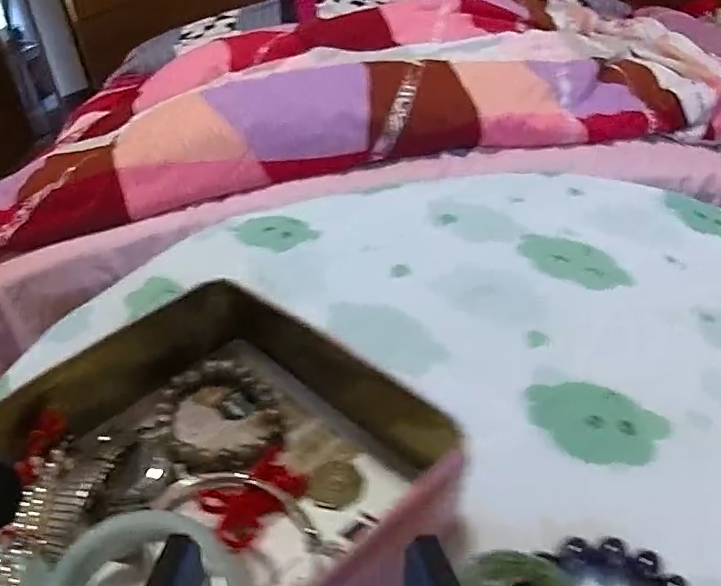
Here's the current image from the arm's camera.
Prompt: Compare the surface at [499, 564] with the surface at [34, 361]: which one is closer to the camera?
Response: surface at [499, 564]

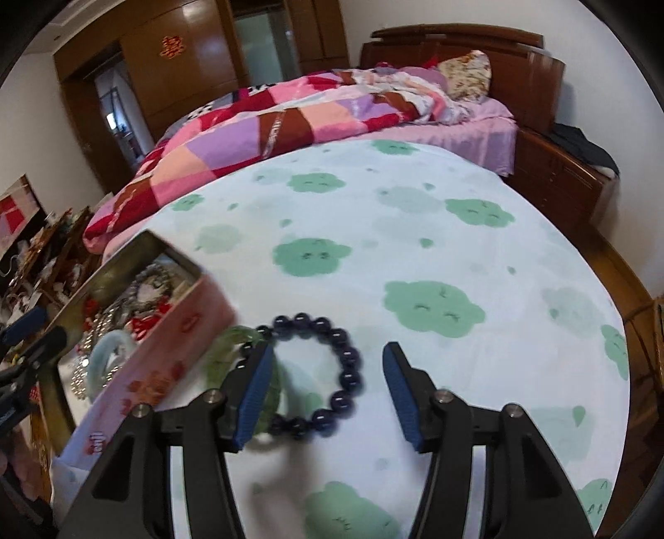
Prompt: Compare the surface at [423, 334] with the surface at [278, 108]: which one is closer to the camera?
Response: surface at [423, 334]

